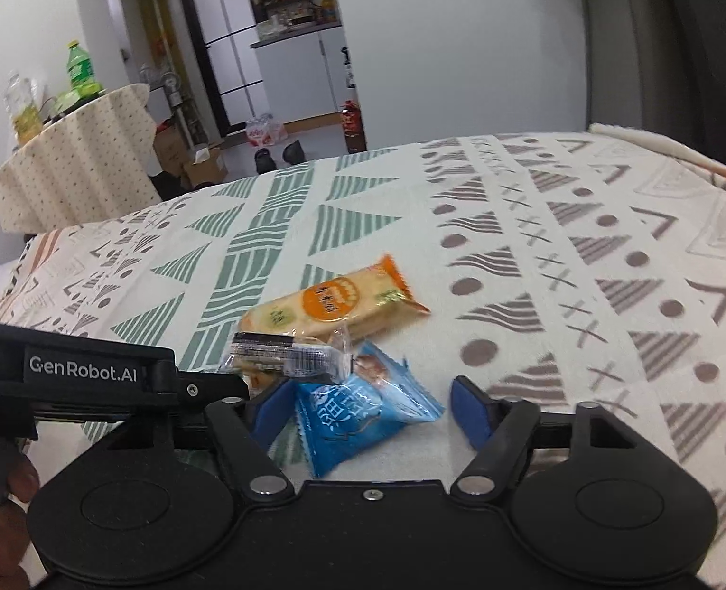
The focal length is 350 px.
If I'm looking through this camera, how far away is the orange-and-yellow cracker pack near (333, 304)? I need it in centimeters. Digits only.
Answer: 18.2
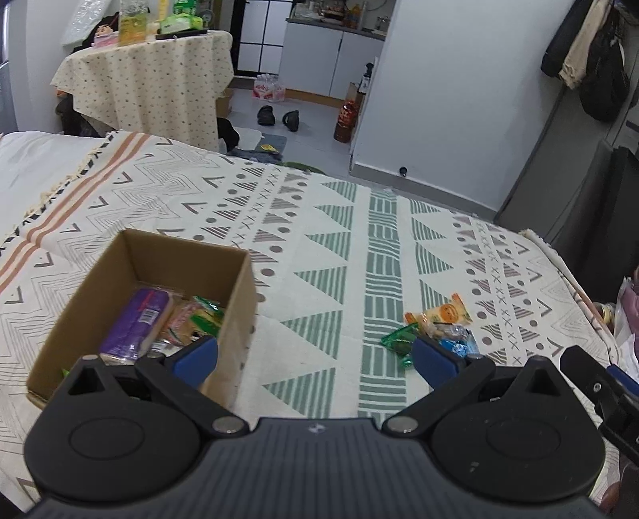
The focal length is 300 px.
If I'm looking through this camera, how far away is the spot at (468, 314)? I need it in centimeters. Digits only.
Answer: 38.0
